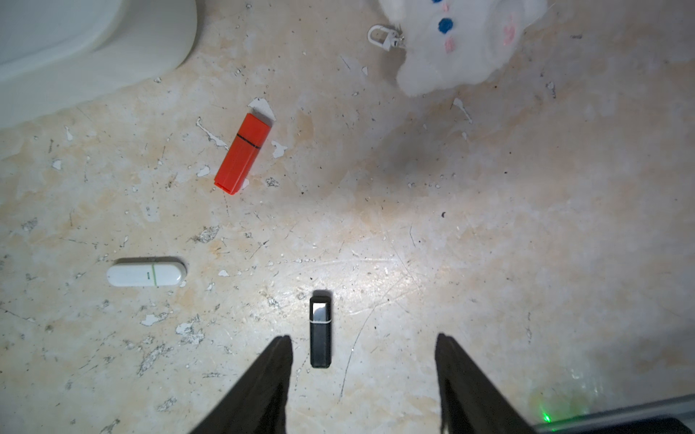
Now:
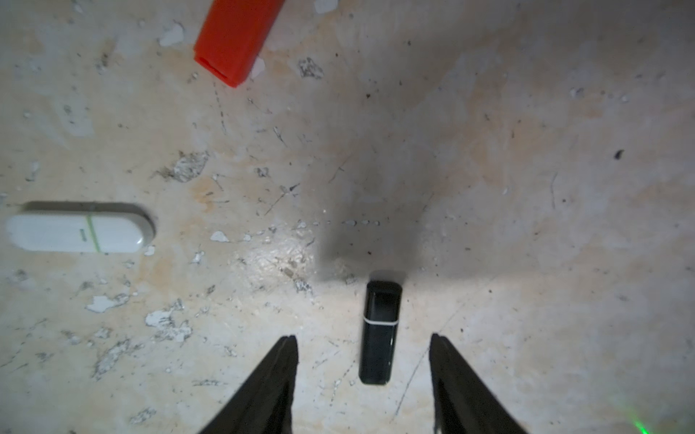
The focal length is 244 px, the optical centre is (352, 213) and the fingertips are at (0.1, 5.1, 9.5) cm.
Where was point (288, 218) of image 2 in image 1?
[263, 260]
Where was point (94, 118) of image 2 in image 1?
[160, 212]
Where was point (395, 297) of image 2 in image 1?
[327, 304]
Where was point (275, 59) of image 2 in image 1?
[254, 179]
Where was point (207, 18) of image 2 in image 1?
[222, 163]
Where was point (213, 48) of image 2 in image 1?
[224, 177]
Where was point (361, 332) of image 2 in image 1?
[310, 331]
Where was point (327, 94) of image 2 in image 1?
[281, 193]
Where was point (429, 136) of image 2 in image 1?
[337, 211]
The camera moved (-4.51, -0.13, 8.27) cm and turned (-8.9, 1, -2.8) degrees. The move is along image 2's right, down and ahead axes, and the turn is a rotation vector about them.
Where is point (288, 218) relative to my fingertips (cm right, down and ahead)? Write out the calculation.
In image 1: (263, 260)
Lens distortion: small
Without the rotation = (263, 260) rotated by (8.9, -1, 2.8) degrees = (258, 217)
Parallax in x = 258 - 288 = -30 px
Pixels from centre = 258 - 352 = -94 px
Depth = (focal length × move right - pixels from centre × move ahead) / parallax = (244 × (-4.51) - (-94) × 8.27) / (-30) = (-1100.44 - (-777.38)) / (-30) = -323.06 / (-30) = 10.8 cm
Right of the camera = (x - centre x) × depth / focal length = (288 - 352) × 10.8 / 244 = -2.8 cm
Down from the camera = (y - centre y) × depth / focal length = (218 - 213) × 10.8 / 244 = 0.2 cm
Offset = (right, down, depth) - fingertips = (-2.8, 0.2, 10.8) - (0.1, 5.1, 9.5) = (-2.9, -4.9, 1.3) cm
Is that point where the fingertips would close? no
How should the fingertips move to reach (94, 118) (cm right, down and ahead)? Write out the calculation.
In image 1: (160, 212)
Lens distortion: small
Without the rotation = (160, 212) rotated by (8.9, -1, 2.8) degrees = (151, 164)
Parallax in x = 151 - 94 = 57 px
Pixels from centre = 151 - 352 = -201 px
Depth = (focal length × move right - pixels from centre × move ahead) / parallax = (244 × (-4.51) - (-201) × 8.27) / 57 = (-1100.44 - (-1662.27)) / 57 = 561.83 / 57 = 9.9 cm
Right of the camera ≈ -10.5 cm
Down from the camera ≈ -3.6 cm
Offset = (right, down, depth) - fingertips = (-10.5, -3.6, 9.9) - (0.1, 5.1, 9.5) = (-10.6, -8.7, 0.4) cm
Is that point where the fingertips would close? no
